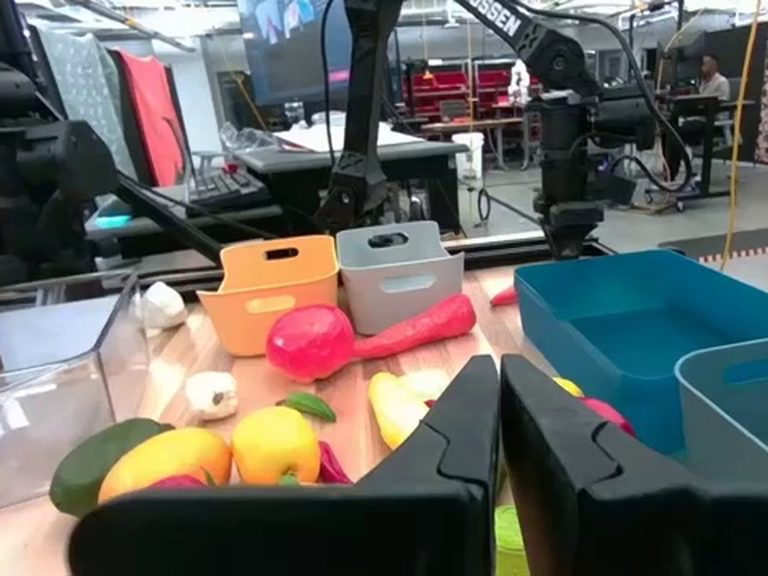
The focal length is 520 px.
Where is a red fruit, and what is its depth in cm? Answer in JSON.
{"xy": [311, 336], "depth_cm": 47.2}
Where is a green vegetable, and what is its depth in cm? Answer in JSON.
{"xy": [80, 472], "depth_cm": 31.2}
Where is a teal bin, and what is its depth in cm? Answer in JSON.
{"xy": [621, 311], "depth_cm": 59.9}
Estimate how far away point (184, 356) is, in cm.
56.0
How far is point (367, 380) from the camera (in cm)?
48.5
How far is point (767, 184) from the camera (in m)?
5.645
